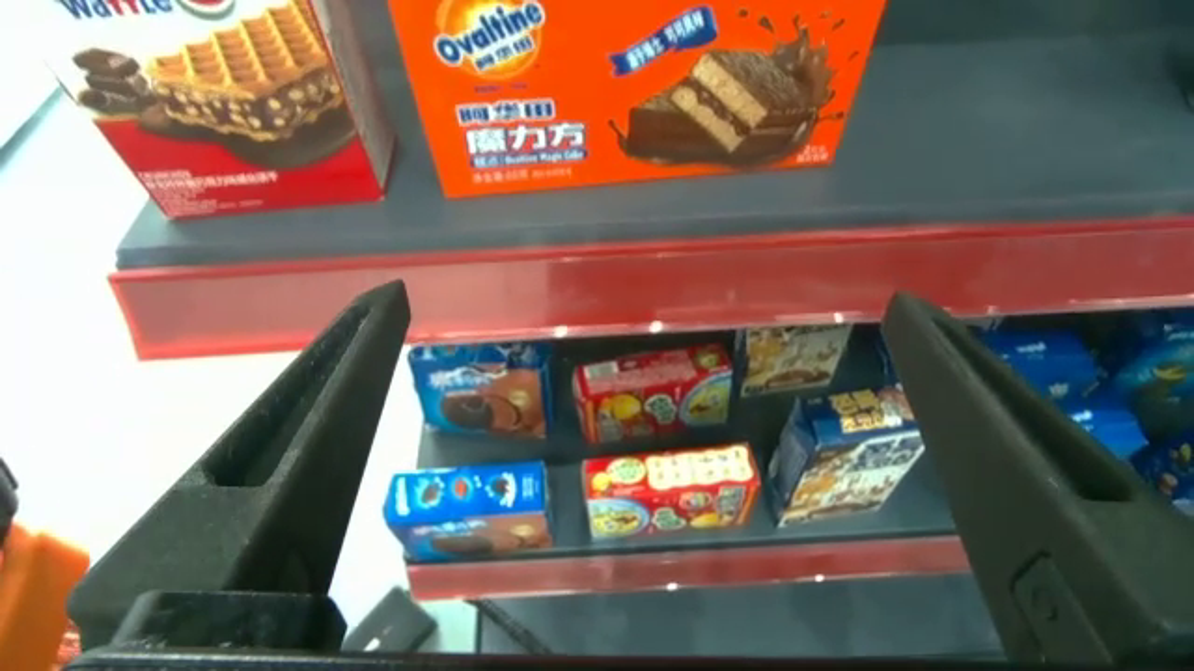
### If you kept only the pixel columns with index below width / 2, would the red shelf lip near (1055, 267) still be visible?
no

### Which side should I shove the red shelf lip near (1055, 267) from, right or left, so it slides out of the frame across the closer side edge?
left

